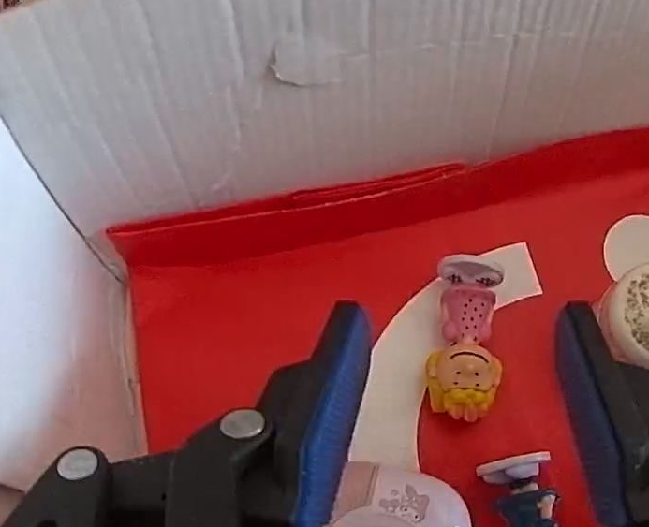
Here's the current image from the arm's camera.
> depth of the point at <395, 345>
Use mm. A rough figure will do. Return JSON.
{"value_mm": 162}
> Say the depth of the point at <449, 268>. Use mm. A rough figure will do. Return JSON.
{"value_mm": 156}
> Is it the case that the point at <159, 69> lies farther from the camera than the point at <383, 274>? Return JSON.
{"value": false}
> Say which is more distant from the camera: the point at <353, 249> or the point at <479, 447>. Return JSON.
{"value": "point at <353, 249>"}
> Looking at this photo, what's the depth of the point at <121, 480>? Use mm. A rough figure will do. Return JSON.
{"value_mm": 80}
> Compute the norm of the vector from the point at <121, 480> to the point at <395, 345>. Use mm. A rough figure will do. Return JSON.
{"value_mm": 97}
